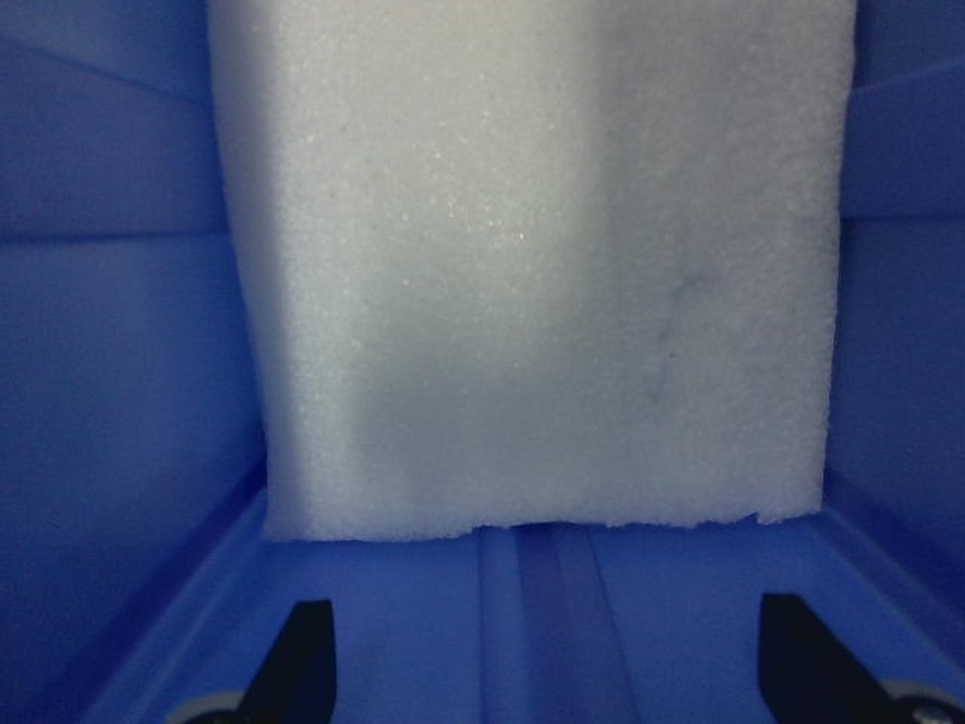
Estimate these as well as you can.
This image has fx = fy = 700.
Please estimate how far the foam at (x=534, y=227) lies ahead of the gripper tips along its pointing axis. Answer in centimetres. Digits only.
3.9
